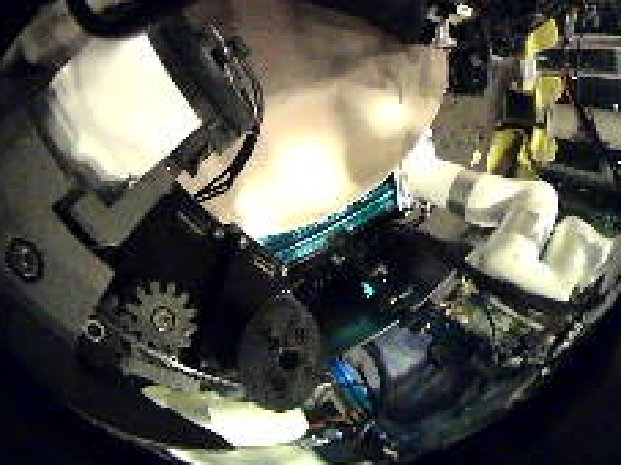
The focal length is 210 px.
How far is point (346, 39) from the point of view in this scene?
0.185m

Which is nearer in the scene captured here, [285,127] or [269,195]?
[285,127]

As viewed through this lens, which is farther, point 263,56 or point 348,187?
point 348,187

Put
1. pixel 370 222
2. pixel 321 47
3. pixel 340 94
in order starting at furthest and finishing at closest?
pixel 370 222 → pixel 340 94 → pixel 321 47

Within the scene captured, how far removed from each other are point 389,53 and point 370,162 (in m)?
0.177

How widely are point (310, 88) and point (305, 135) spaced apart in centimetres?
6.2

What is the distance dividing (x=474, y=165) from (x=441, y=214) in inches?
25.83

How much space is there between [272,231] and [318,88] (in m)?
0.211

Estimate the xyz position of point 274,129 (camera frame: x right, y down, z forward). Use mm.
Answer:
(-43, -120, 229)

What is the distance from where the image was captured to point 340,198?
12.97 inches

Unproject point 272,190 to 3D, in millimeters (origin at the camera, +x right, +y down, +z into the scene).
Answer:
(-51, -54, 278)

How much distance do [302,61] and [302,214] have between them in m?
0.216

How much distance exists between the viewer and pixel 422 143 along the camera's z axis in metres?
0.410

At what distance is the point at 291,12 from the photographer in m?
0.142

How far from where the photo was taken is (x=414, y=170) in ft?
1.363

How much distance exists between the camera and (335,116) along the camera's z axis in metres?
0.247

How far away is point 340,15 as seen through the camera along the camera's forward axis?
0.161m

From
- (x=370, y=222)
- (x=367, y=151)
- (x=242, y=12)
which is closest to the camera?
(x=242, y=12)

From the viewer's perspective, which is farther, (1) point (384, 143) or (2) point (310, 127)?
(1) point (384, 143)

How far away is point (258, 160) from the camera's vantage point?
245mm

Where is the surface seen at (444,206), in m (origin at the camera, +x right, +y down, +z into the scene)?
(0.255, -0.022, 0.381)

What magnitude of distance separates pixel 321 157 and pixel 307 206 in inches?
2.99

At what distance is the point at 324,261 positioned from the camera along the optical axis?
0.477m
